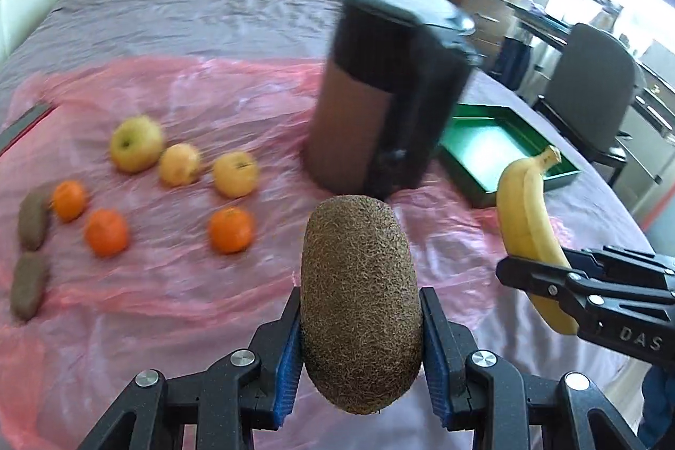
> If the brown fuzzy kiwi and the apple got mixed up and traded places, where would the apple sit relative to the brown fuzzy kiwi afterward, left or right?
right
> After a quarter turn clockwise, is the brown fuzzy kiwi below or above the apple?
below
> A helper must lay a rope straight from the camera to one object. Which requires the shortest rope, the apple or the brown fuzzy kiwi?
the brown fuzzy kiwi
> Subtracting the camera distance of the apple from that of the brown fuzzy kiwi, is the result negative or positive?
negative
